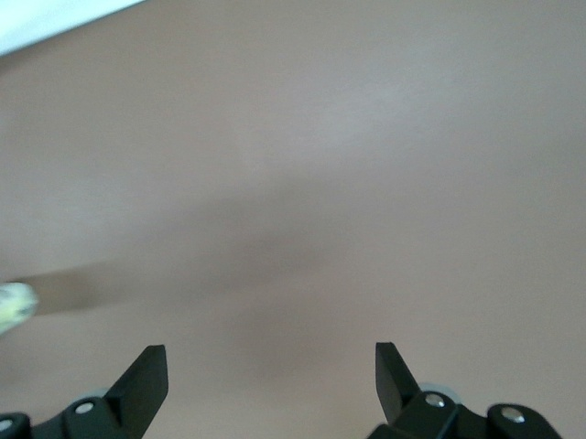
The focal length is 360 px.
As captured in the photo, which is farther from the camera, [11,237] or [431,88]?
[11,237]

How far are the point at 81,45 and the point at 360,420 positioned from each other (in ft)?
2.57

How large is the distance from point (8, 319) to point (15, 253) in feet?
0.37

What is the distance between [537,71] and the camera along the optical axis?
51.3 centimetres

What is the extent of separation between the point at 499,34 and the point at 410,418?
586 mm

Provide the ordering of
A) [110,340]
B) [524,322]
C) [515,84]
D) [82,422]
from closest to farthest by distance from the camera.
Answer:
[82,422], [515,84], [524,322], [110,340]

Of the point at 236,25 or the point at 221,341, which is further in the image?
the point at 221,341

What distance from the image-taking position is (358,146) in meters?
0.55

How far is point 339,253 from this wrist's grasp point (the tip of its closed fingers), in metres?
0.43

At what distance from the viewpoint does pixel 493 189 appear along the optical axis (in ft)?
1.80

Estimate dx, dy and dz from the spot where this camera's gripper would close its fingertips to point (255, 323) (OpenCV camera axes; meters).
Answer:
(-0.058, 0.118, 0.451)

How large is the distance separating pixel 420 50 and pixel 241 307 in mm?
496

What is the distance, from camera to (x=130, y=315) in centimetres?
62.7

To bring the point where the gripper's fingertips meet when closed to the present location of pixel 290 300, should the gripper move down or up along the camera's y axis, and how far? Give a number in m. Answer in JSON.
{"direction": "down", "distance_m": 0.075}

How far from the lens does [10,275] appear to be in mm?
626

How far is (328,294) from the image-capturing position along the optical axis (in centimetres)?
59.7

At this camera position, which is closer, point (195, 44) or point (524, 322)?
point (195, 44)

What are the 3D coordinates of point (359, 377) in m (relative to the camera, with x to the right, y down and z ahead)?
(0.113, 0.275, 0.621)

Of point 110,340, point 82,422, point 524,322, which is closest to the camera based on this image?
point 82,422

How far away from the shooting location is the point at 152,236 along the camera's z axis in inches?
23.51

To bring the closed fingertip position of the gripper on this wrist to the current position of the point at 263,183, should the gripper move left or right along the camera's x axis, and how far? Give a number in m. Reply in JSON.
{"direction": "left", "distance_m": 0.041}

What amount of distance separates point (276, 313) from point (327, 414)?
0.705 ft

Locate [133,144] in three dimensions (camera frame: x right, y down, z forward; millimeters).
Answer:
(-262, -125, 570)

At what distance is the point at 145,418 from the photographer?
125 mm

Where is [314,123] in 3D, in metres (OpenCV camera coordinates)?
(0.029, -0.152, 0.546)

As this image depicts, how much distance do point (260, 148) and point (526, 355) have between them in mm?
564

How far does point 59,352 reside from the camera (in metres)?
0.65
